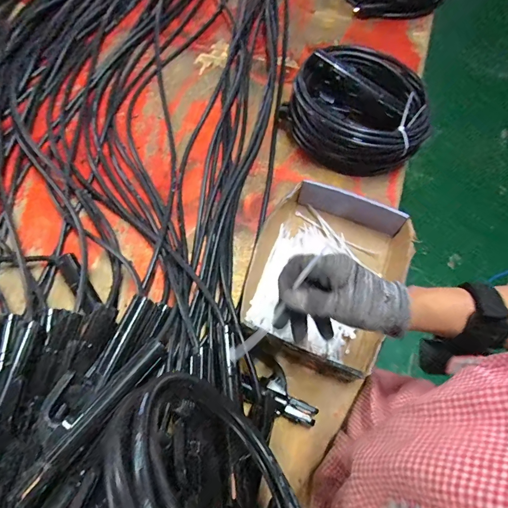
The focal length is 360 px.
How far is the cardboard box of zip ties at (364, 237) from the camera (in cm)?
52.6
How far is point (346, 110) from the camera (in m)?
0.579
